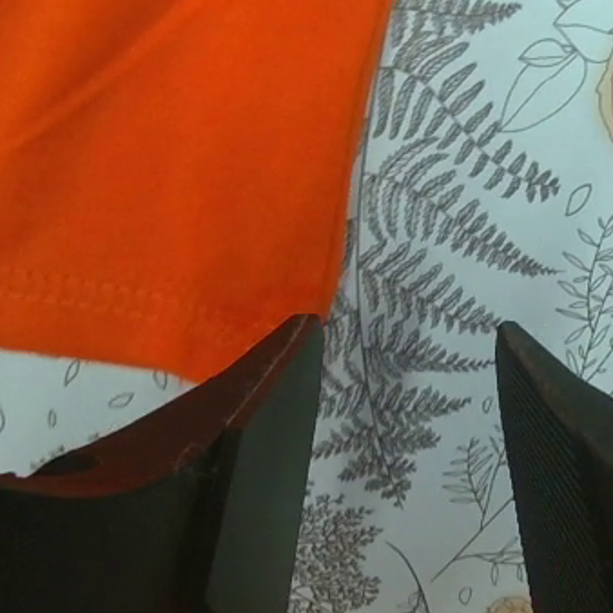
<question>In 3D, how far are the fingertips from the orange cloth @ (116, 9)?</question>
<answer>~0.090 meters</answer>
